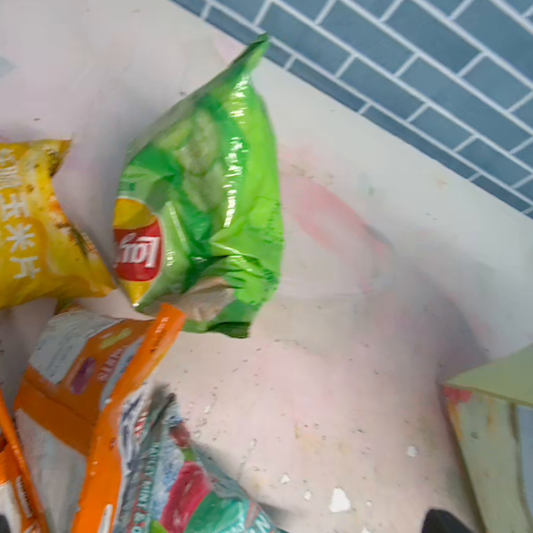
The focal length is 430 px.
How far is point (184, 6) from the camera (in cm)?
49.9
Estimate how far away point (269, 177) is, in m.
0.284
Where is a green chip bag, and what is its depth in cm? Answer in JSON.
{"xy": [199, 215], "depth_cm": 27.8}
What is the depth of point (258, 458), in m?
0.340
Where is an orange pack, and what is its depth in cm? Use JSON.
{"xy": [83, 400], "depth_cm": 20.6}
